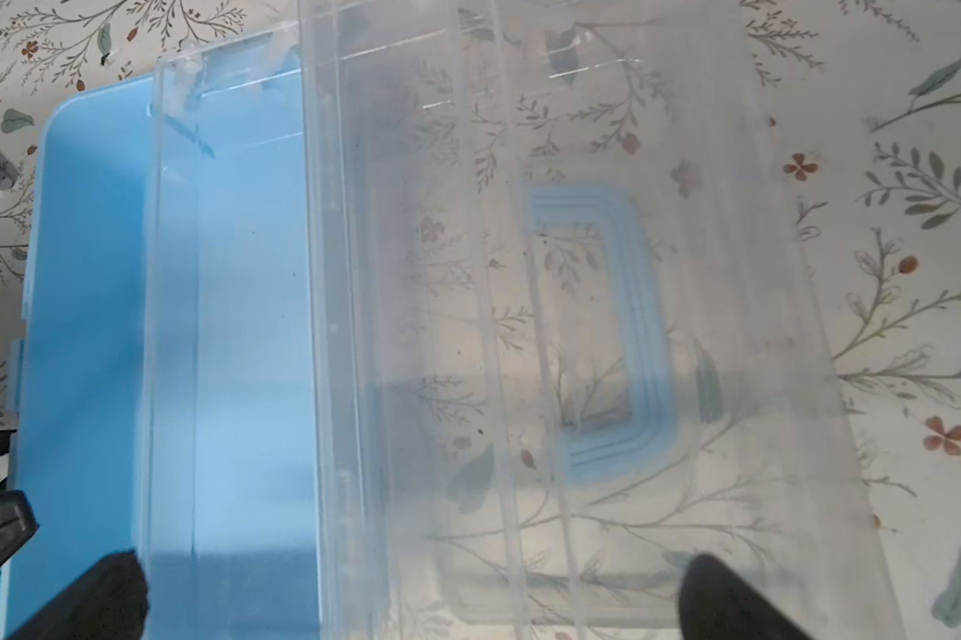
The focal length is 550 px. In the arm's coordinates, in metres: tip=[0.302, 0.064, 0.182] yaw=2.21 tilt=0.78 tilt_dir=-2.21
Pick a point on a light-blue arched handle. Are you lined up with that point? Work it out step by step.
Light-blue arched handle: pixel (640, 335)
Spot straight below the gripper: (507, 492)
Error right in the picture ≈ 0.066 m
Error up in the picture ≈ 0.065 m
Picture right, in the arm's axes = (cos(yaw), sin(yaw)) = (cos(2.21), sin(2.21)) = (-0.597, 0.803)
Picture up, in the arm's axes = (-sin(yaw), cos(yaw)) = (-0.803, -0.597)
Move = error right × picture right + error up × picture up = 0.066 × (-0.597, 0.803) + 0.065 × (-0.803, -0.597) = (-0.092, 0.014) m
New position = tip + move = (0.302, 0.064) + (-0.092, 0.014) = (0.210, 0.078) m
Distance to move = √((-0.092)² + 0.014²) = 0.093 m
Lined up (within 0.02 m)? 0.093 ≥ 0.02, so no
